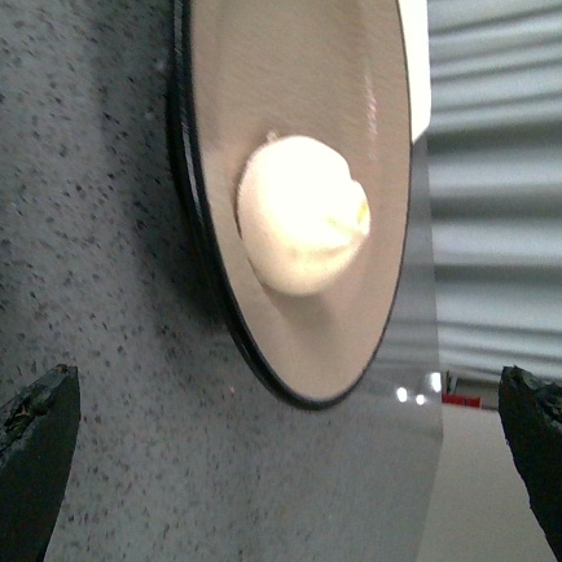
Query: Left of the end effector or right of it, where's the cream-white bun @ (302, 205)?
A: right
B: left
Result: A
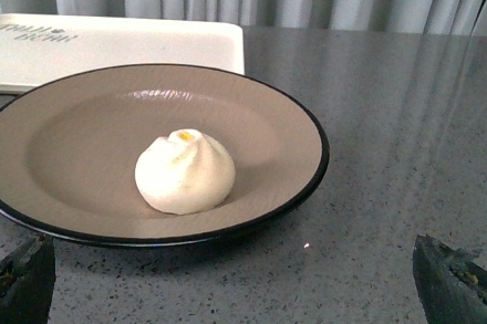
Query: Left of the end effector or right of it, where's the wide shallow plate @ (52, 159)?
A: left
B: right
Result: A
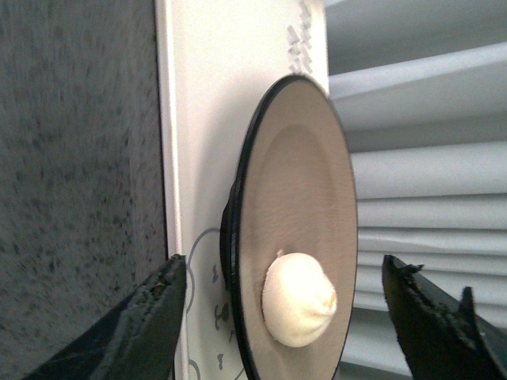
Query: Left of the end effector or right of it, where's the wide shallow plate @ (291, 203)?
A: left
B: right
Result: B
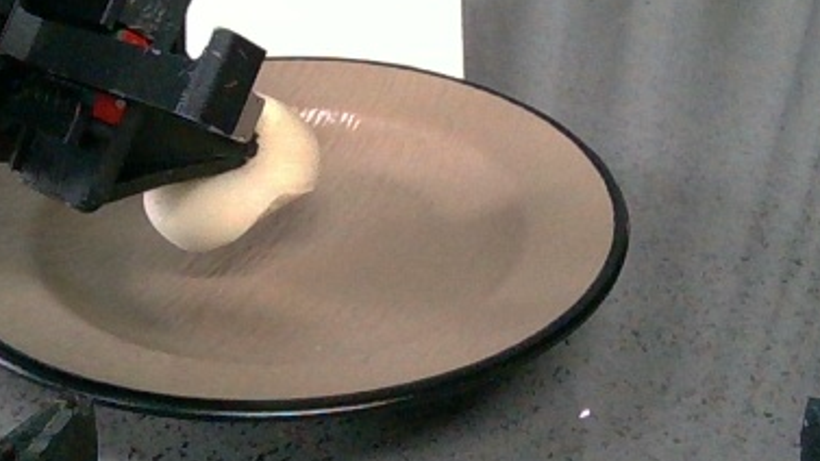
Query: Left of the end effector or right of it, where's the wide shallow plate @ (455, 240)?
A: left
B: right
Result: B
